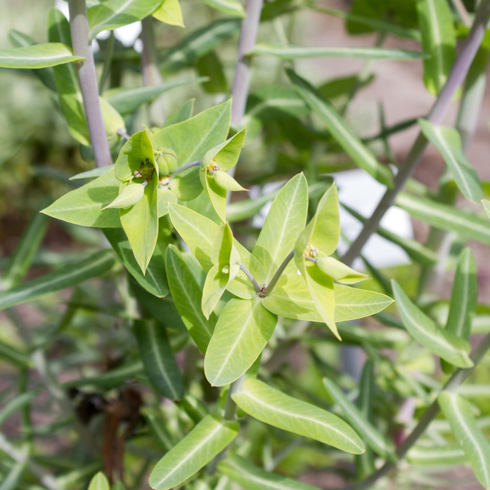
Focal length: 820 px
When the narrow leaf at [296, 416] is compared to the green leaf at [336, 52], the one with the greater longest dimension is the green leaf.
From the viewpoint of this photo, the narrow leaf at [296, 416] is 13.3 in away.
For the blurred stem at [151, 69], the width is 0.4 in.
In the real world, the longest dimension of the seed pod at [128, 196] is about 0.7 in.
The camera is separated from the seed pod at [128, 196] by 12.2 in.
